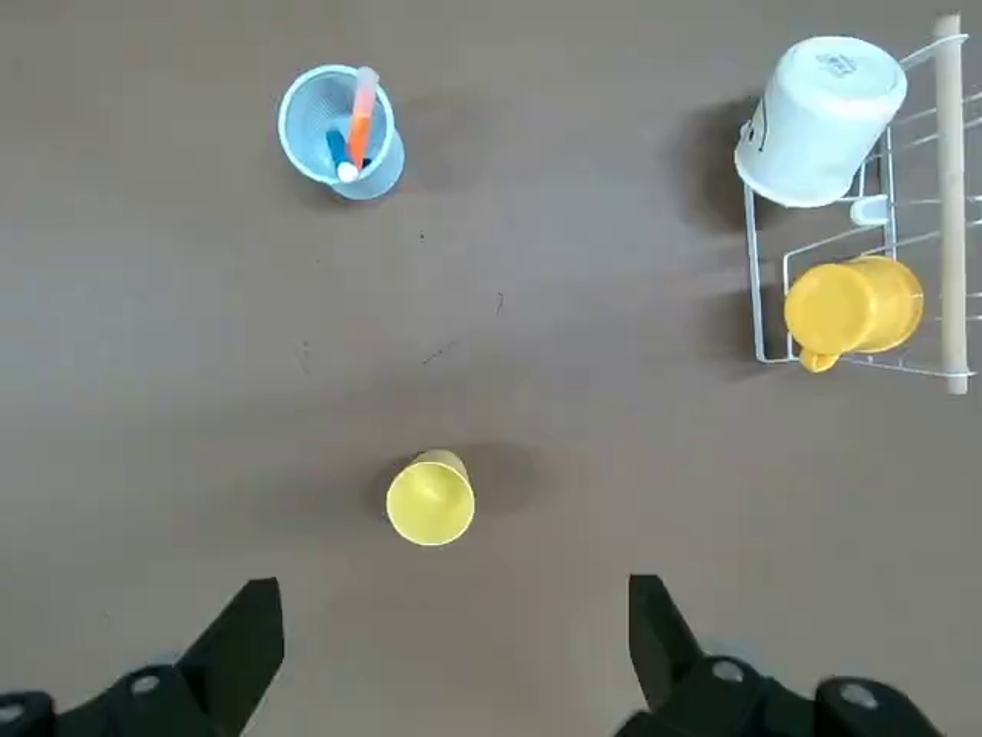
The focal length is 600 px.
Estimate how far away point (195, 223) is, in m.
0.565
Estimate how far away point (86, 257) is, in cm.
56.9
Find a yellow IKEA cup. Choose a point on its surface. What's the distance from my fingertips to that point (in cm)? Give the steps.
Where the fingertips would meet: at (460, 579), depth ≈ 15.6 cm
Yellow IKEA cup: at (861, 306), depth ≈ 41.1 cm
Ahead = object depth − fingertip depth = 41.1 − 15.6 = 25.5 cm
Right of the fingertips ≈ 26.6 cm
Down from the fingertips ≈ -10.0 cm
Total distance = √(ahead² + right² + down²) = √(25.5² + 26.6² + (-10.0)²) = 38.2 cm
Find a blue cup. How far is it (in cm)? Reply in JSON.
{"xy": [318, 100], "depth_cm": 48.4}
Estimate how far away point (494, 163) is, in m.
0.555
